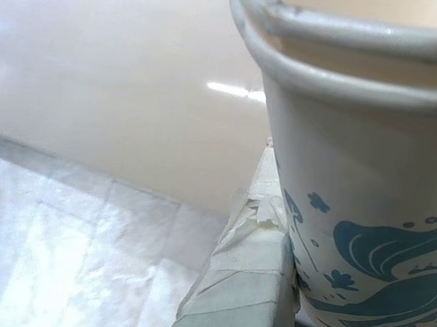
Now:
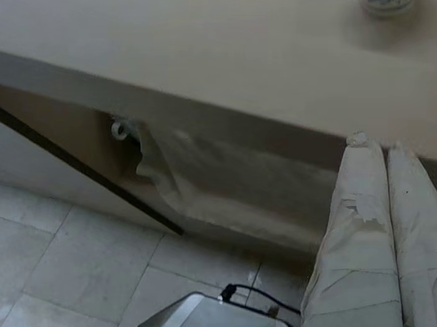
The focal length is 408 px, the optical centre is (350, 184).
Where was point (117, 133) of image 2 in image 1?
hidden
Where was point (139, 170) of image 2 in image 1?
hidden
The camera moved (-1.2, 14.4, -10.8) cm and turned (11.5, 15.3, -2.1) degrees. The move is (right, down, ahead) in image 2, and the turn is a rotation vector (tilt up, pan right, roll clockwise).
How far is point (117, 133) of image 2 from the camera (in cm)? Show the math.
Match in image 1: hidden, so can't triangulate
Depth ≈ 76.0 cm
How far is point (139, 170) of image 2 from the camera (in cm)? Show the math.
Match in image 1: hidden, so can't triangulate
Depth ≈ 83.3 cm
